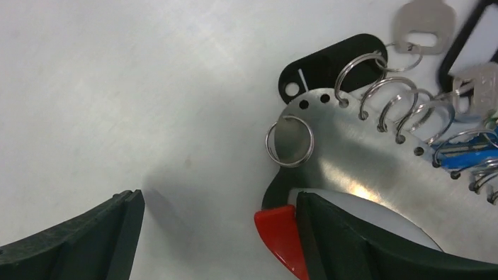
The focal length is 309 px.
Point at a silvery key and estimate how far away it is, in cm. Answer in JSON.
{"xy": [425, 19], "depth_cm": 12.8}
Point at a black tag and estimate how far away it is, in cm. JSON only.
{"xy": [330, 59], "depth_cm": 13.5}
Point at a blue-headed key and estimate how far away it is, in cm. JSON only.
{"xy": [483, 156], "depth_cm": 12.8}
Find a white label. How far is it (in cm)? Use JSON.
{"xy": [485, 27], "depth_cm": 12.7}
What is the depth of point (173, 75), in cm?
14.4
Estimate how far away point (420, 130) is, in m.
0.136
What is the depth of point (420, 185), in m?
0.138
